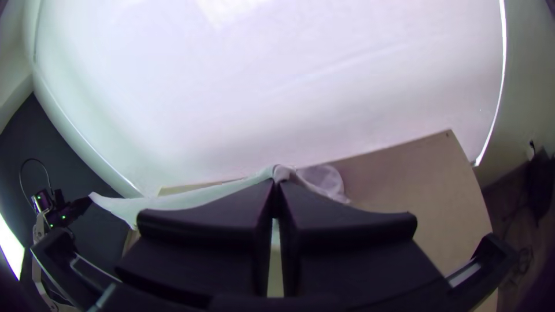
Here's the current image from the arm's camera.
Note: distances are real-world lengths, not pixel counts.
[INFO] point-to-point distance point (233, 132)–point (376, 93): 38 cm
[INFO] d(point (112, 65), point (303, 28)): 55 cm
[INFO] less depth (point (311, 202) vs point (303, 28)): point (311, 202)
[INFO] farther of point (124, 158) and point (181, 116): point (124, 158)
